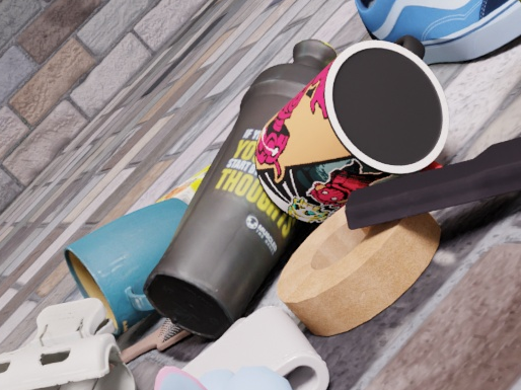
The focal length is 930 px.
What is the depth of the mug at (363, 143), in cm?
58.5
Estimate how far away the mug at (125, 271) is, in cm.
75.2
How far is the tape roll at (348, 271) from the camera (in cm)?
52.6
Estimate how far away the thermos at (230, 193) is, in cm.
66.2
